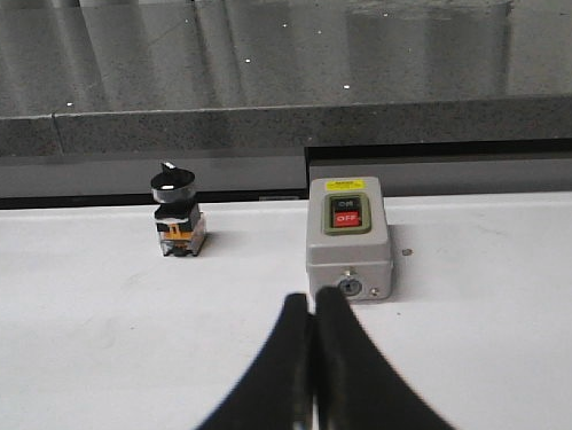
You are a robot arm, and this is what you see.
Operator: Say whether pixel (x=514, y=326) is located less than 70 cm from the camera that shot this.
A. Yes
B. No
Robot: A
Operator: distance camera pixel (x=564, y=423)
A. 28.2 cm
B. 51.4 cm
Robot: A
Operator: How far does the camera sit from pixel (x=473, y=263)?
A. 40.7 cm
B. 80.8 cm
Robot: A
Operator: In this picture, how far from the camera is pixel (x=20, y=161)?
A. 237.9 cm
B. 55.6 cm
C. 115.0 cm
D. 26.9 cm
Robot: B
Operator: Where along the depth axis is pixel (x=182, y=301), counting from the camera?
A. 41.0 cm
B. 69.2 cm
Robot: A
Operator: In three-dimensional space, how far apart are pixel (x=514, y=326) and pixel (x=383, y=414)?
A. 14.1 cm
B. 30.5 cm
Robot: B
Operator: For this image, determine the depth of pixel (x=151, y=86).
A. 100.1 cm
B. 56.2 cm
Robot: B
